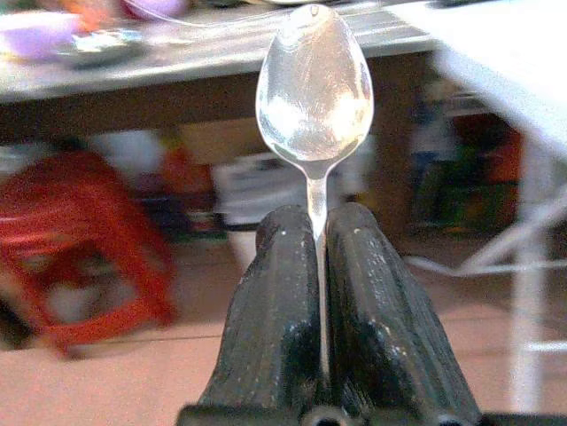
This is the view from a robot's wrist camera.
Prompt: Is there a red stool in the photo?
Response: Yes, a red stool is present.

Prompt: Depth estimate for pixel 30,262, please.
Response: 86.3 centimeters

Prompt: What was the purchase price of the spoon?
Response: The photo cannot show this.

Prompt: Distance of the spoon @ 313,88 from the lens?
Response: 11.5 centimeters

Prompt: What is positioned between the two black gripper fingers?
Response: The handle of a metal spoon.

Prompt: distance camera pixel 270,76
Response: 11.8 centimeters

